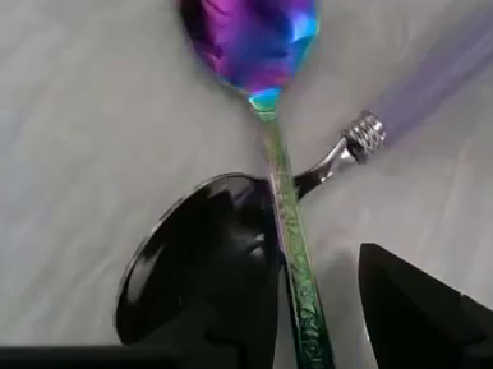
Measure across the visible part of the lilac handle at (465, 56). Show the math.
True size: about 1.3 cm
Endpoints: (450, 38), (477, 71)
Apparent size = sqrt((477 - 450)^2 + (71 - 38)^2) = 43 px
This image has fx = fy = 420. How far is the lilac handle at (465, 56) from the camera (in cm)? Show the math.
Distance from the camera = focal length * true size / apparent size = 420 * 1.3 / 43 = 12.7 cm
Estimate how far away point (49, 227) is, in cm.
10.6
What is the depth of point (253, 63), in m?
0.11
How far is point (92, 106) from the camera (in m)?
0.12
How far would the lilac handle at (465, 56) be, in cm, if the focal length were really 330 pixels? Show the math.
Distance from the camera = focal length * true size / apparent size = 330 * 1.3 / 43 = 10.0 cm
